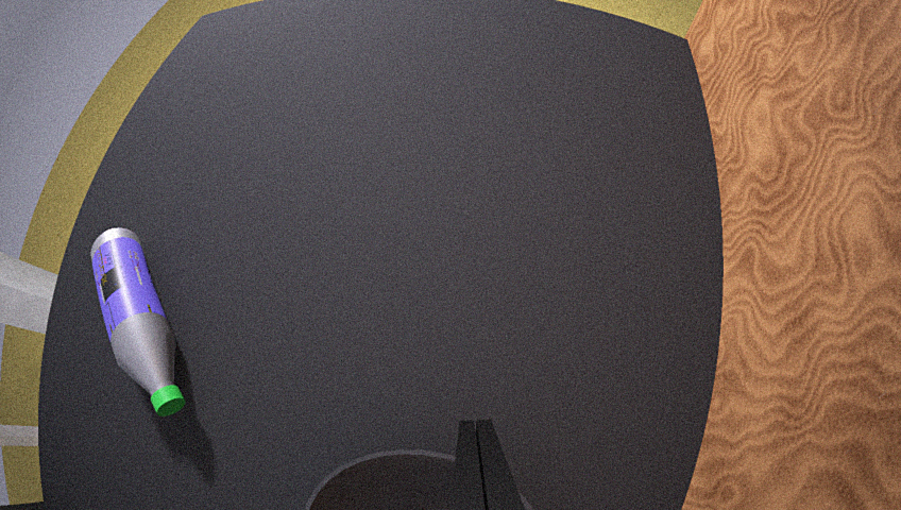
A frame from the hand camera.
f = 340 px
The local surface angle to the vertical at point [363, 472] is 37°.
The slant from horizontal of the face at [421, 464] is 49°.
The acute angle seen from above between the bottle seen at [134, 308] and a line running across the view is 46°.
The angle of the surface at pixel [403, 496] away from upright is 87°.
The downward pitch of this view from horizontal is 72°.
